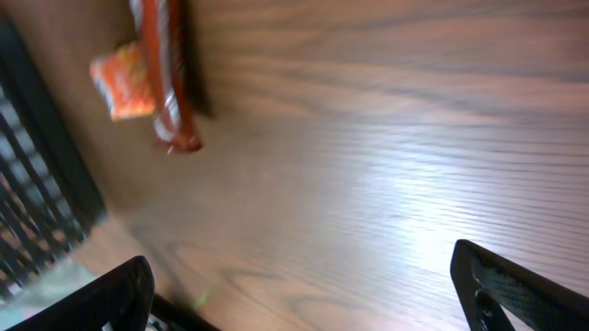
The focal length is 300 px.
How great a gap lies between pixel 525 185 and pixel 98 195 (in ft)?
1.78

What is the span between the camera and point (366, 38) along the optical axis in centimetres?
16.3

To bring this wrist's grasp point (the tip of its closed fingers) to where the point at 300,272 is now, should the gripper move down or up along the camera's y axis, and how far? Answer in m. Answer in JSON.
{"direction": "down", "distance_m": 0.070}

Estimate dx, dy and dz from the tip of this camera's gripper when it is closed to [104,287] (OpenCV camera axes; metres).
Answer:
(-0.046, -0.005, -0.023)

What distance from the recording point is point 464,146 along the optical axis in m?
0.16

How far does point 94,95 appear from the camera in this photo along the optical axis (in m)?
0.35

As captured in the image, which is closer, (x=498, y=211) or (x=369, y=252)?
(x=498, y=211)

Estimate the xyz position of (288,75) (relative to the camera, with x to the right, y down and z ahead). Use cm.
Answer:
(-0.2, -5.9, 19.9)

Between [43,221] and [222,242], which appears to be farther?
[43,221]

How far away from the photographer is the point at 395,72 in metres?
0.16

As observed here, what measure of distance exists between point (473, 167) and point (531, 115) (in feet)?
0.12

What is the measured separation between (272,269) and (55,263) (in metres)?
0.37

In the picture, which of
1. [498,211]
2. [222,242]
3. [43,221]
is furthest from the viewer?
[43,221]

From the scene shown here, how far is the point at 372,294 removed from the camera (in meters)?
0.25

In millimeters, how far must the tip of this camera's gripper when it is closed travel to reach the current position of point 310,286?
215

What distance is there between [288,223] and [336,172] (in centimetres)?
7.9

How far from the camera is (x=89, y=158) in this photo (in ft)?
1.43

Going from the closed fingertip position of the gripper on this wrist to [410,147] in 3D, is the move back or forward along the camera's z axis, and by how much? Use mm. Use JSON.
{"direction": "forward", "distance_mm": 83}

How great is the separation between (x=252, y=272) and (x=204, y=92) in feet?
0.67

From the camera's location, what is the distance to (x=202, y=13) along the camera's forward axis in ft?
0.70

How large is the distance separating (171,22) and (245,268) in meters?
0.26

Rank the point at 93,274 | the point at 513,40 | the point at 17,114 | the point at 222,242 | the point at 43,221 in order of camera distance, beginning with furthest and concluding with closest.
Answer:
the point at 93,274 > the point at 43,221 > the point at 17,114 > the point at 222,242 > the point at 513,40

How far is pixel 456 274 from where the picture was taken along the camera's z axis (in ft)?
0.30

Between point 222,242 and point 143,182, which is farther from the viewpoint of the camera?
point 143,182

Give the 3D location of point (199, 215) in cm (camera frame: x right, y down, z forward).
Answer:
(-10.7, 5.9, 34.3)

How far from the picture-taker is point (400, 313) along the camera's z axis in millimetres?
243

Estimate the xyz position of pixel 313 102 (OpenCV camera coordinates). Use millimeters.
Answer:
(14, -41, 198)
